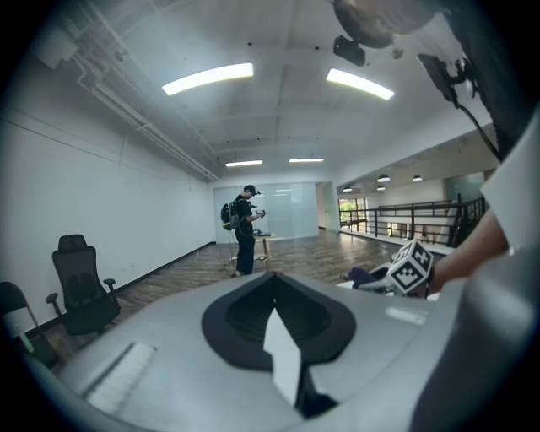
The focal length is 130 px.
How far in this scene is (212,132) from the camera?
322.1 cm

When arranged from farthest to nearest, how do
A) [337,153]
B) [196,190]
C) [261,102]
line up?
[337,153] > [196,190] > [261,102]

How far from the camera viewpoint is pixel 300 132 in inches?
142.29

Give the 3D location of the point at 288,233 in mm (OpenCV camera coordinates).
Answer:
(724, 837, 4891)

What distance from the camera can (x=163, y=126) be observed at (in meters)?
2.027

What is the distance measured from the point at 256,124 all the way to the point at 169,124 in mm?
2249

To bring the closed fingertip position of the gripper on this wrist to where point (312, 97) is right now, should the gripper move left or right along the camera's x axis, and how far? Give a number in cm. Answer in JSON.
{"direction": "right", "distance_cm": 95.7}

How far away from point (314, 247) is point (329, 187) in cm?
309.4

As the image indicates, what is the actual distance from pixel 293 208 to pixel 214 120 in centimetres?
391.1

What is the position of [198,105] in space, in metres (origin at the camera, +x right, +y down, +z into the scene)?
(-1.618, -2.418, 2.155)

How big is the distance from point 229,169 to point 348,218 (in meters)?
5.317

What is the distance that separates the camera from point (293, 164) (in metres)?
5.003

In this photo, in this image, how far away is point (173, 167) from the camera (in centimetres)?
280.7

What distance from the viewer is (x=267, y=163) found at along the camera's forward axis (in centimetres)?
493.2

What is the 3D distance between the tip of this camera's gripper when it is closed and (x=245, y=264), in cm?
204.6

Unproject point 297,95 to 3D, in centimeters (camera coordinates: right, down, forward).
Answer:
(60.6, -260.4, 224.4)

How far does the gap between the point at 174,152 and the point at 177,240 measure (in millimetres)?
2170

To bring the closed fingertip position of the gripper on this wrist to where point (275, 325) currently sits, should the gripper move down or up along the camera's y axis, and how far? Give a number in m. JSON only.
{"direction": "down", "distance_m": 0.298}

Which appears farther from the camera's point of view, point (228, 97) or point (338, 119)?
point (338, 119)

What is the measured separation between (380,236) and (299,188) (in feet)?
10.868

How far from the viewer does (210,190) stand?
15.617 feet

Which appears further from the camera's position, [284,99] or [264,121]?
[264,121]

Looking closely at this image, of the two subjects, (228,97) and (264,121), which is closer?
(228,97)

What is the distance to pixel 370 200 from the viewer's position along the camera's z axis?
4.719 m

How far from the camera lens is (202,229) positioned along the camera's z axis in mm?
4125

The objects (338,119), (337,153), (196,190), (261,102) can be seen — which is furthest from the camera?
(337,153)

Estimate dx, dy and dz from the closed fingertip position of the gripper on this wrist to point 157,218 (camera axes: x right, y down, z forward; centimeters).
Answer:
(-246.5, 8.5, 213.7)
